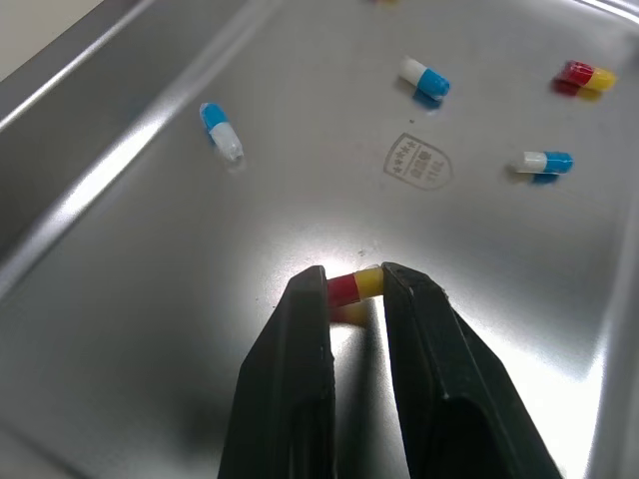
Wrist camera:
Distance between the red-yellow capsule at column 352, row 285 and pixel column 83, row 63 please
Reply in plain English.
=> Roughly 10.5 centimeters in a straight line.
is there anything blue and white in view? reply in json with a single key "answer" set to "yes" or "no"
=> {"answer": "yes"}
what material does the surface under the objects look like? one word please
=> metal
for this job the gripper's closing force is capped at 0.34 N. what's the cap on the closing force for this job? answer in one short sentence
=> the closing force is capped at 0.34 N.
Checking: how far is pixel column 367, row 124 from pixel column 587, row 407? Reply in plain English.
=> About 11.2 centimeters, straight-line.
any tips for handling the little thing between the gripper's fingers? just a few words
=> grip gently, don't crush it
